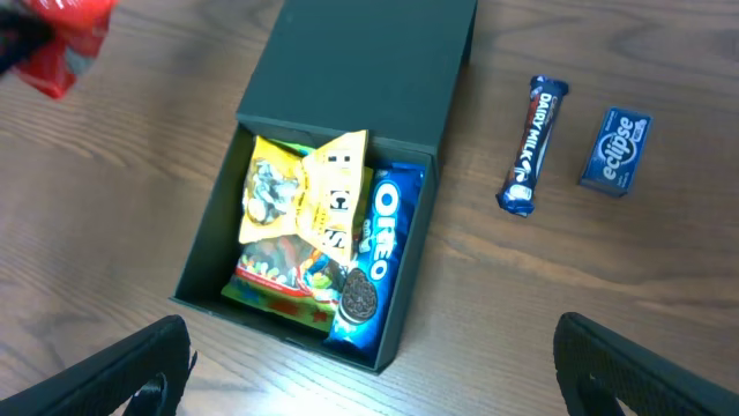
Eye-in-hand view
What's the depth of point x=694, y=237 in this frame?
12.8 inches
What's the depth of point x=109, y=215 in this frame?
18.6 inches
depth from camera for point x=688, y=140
13.7 inches
